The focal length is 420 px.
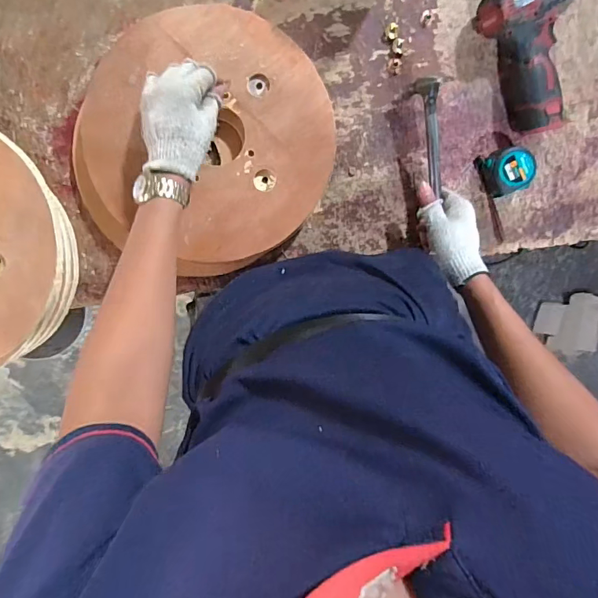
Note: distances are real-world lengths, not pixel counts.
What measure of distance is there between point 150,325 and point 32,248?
0.704ft

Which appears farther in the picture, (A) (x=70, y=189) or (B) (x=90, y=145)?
(A) (x=70, y=189)

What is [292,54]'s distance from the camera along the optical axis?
1.611 feet

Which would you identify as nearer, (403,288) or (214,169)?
(403,288)

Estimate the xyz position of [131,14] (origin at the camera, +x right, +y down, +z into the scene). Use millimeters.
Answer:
(-227, -385, 510)

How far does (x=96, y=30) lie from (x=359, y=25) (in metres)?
0.355

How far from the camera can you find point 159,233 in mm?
434

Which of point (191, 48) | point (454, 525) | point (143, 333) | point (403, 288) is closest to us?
point (454, 525)

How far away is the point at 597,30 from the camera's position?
1.754ft

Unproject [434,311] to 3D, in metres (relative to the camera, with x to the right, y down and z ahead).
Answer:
(0.133, 0.008, 0.428)

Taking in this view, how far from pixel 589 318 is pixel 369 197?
1.122 meters

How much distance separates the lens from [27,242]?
0.490 m

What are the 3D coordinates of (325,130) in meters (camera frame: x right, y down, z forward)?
(0.032, -0.221, 0.518)

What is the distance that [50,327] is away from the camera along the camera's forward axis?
0.601 meters

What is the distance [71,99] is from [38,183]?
15.4 centimetres

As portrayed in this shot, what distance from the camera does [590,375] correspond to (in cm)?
138.9

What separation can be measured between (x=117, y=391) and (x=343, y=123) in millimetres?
432

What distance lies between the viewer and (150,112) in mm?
432

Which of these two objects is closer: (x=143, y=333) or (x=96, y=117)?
(x=143, y=333)

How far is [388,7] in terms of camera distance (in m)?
0.521

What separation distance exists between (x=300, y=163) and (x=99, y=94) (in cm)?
27.3

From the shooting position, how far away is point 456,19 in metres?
0.528

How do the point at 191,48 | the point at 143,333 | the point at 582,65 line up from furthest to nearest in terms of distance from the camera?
the point at 582,65
the point at 191,48
the point at 143,333
